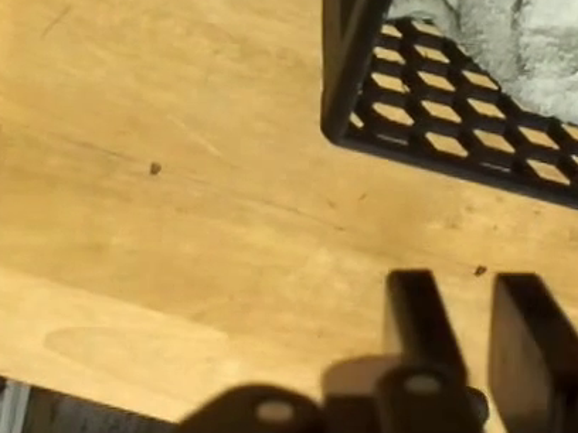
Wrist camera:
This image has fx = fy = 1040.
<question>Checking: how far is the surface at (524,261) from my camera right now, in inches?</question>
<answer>18.4 in</answer>
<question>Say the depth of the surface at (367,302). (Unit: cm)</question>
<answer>48.6 cm</answer>
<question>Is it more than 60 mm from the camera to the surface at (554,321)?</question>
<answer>yep</answer>
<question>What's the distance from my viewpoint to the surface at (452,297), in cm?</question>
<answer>48.3 cm</answer>
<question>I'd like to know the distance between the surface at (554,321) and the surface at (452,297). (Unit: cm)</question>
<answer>33.8 cm</answer>
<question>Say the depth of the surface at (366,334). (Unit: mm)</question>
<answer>497 mm</answer>
